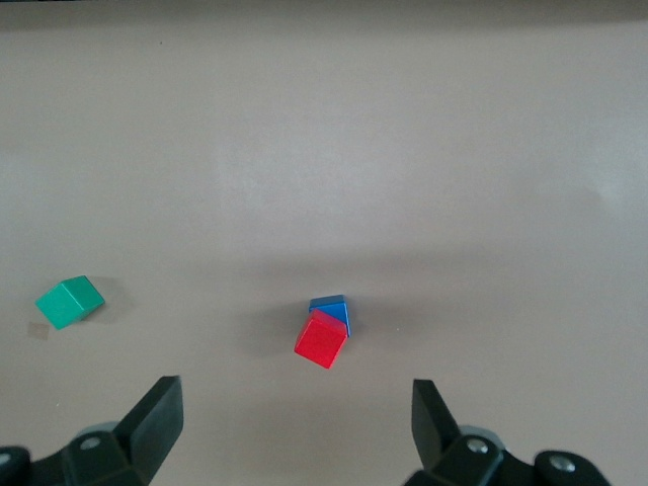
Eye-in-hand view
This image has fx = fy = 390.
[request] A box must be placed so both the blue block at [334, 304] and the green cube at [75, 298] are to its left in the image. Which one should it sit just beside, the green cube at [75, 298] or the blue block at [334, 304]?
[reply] The blue block
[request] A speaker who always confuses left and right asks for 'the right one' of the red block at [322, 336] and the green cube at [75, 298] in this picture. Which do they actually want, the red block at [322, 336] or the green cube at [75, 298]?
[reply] The green cube
